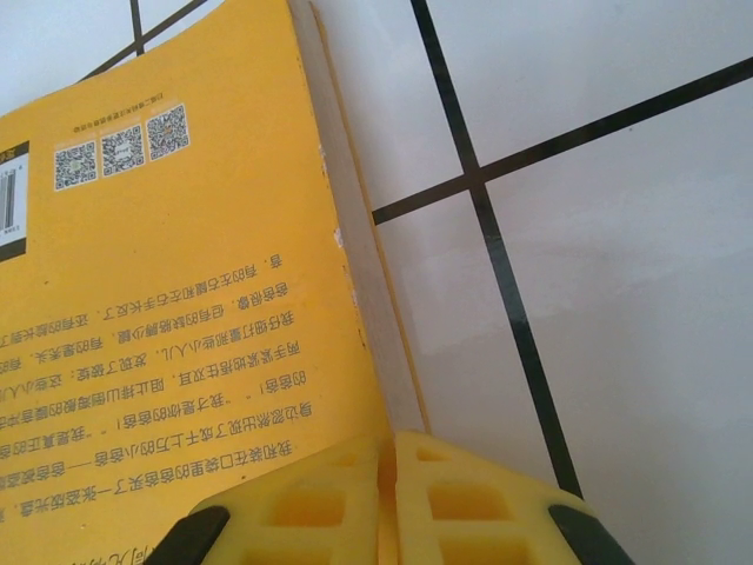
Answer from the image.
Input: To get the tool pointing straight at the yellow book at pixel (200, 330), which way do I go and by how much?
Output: For the TCP to aim directly at the yellow book at pixel (200, 330), the required in-plane correction is 4.6 centimetres left and 1.2 centimetres up.
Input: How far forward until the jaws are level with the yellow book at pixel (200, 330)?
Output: The approach-axis offset between the TCP and the yellow book at pixel (200, 330) is 3.0 centimetres.
